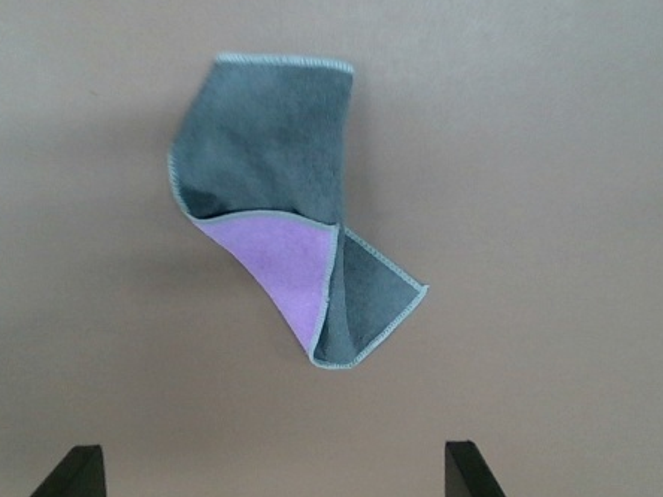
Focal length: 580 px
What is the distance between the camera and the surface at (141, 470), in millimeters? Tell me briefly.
The surface at (141, 470) lies at roughly 510 millimeters from the camera.

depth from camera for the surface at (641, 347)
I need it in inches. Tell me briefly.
Looking through the camera, the surface at (641, 347) is about 18.3 inches away.

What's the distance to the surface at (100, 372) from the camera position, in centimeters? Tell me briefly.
From where the picture was taken, the surface at (100, 372) is about 48.0 centimeters away.

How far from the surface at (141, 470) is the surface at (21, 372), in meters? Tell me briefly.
The distance of the surface at (21, 372) from the surface at (141, 470) is about 0.135 meters.

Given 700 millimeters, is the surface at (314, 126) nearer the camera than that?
Yes

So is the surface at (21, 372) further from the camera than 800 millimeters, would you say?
No

